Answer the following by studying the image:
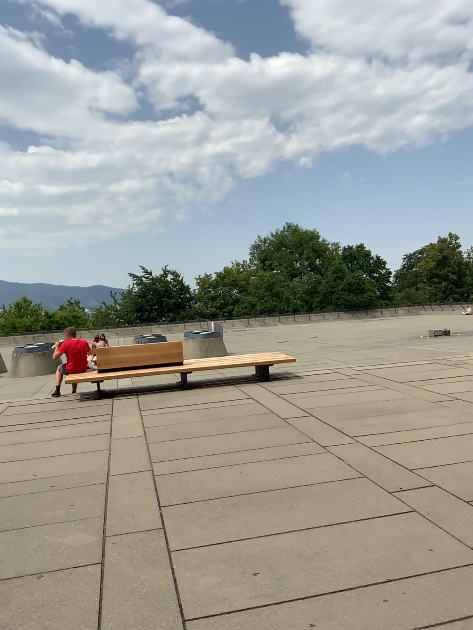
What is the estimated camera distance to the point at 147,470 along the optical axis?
4.77 meters

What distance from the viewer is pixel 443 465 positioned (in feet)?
14.3

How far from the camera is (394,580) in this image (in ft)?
8.95

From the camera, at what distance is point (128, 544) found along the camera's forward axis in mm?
3338

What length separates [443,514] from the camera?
11.3 feet

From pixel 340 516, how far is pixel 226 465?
4.75ft

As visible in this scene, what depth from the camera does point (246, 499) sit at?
393 centimetres

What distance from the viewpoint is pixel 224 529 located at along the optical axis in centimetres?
345

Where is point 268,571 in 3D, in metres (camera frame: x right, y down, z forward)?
(0.17, 1.43, 2.90)

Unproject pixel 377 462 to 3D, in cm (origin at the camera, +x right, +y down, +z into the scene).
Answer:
(121, 130, 455)

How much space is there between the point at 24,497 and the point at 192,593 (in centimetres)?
209

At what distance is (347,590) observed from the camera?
105 inches

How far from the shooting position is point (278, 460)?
15.8 feet

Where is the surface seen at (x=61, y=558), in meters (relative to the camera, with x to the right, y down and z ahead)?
(-1.07, 1.49, 3.19)
